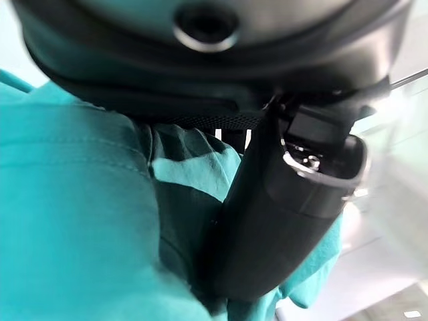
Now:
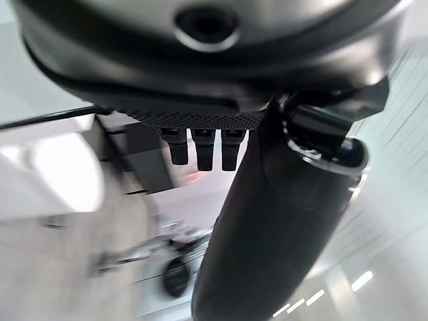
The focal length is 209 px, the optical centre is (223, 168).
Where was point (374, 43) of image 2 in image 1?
on the gripper
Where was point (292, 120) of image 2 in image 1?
on the gripper
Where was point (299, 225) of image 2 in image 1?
on the gripper
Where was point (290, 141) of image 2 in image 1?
moved
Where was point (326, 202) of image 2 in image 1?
on the gripper
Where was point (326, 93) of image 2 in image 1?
on the gripper
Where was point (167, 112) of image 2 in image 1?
on the gripper
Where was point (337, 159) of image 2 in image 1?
on the gripper
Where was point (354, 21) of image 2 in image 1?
on the gripper
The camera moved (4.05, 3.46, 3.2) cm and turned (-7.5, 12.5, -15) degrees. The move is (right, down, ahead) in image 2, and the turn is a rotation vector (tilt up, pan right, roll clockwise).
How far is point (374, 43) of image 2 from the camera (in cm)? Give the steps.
Same point in image 1: it moves with the camera, so can't triangulate
Depth by eye ≈ 4.7 cm
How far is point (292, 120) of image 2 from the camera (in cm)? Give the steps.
Same point in image 1: it moves with the camera, so can't triangulate
Depth by eye ≈ 6.3 cm
